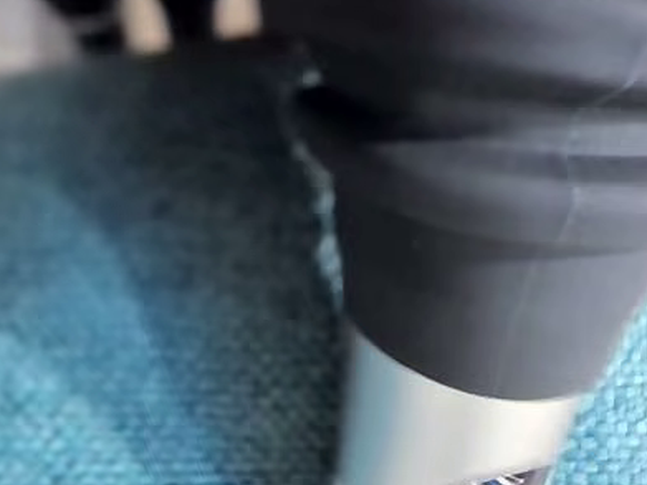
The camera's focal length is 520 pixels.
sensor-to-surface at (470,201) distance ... 6 centimeters
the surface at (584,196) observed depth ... 6 centimeters
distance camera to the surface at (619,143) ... 7 centimeters
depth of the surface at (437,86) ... 6 centimeters
